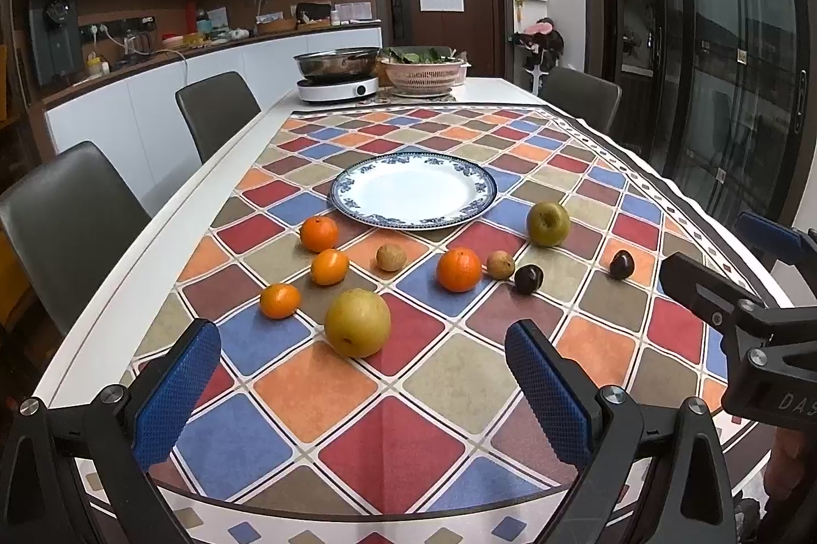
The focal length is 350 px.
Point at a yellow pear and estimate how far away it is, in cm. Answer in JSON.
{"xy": [357, 323], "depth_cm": 22.7}
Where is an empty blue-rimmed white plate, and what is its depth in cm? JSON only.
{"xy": [474, 176], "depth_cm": 46.4}
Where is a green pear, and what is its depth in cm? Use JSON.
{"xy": [548, 223], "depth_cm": 31.7}
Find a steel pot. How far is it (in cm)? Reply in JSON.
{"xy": [337, 70], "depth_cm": 90.8}
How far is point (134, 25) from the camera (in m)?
1.302
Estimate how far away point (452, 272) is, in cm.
28.2
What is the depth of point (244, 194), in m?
0.498
